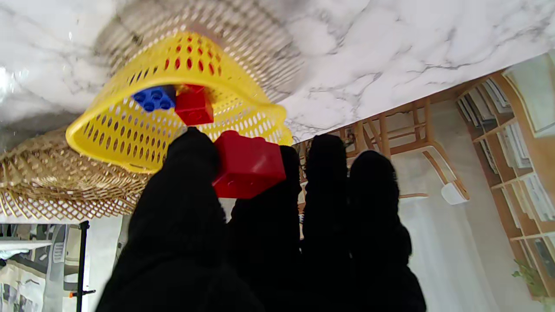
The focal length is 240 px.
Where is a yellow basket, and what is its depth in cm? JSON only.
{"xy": [124, 135], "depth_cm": 23.5}
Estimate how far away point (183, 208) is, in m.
0.065
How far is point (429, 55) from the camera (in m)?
0.240
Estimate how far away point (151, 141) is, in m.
0.261
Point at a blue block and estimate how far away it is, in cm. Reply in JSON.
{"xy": [155, 98], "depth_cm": 22.0}
